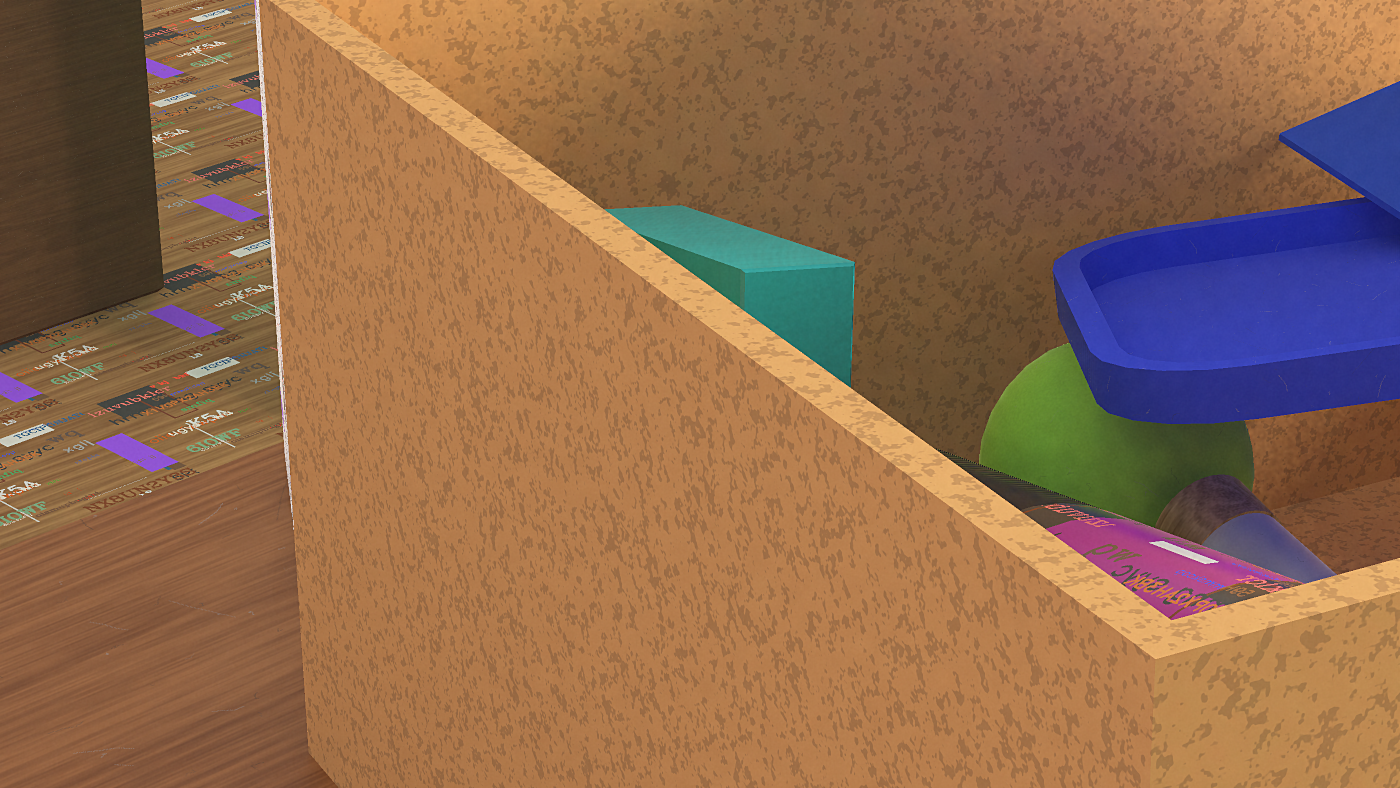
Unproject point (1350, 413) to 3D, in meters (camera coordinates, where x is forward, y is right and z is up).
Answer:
(1.129, 0.202, -0.006)

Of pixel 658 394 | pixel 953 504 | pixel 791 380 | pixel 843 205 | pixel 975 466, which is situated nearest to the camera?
pixel 953 504

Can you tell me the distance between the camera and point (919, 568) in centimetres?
65.8

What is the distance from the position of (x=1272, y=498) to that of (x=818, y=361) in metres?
0.313

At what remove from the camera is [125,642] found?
106.5cm

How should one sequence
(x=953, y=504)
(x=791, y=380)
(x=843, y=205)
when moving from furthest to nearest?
(x=843, y=205), (x=791, y=380), (x=953, y=504)

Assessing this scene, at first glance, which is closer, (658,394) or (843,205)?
(658,394)

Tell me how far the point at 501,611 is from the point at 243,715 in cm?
19.7

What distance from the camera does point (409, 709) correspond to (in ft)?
3.027

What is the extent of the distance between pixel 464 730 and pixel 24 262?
79.39 inches

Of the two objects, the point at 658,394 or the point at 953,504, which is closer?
the point at 953,504

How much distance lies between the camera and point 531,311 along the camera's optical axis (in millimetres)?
797

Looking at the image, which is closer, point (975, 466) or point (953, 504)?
point (953, 504)

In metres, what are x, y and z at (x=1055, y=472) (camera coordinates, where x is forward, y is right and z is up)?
(0.957, 0.094, -0.021)

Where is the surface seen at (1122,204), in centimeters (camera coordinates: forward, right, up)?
(105.6, 12.3, 5.5)

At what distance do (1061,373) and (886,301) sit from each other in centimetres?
7.8

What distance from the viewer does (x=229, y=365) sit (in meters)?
2.812

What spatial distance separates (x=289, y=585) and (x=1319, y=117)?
336 mm

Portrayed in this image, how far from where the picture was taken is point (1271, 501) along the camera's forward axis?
1.127 metres

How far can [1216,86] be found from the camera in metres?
1.057

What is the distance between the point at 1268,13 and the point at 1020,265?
0.104 metres

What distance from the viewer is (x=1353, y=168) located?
1.024 m

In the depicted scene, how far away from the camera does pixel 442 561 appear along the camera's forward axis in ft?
2.884
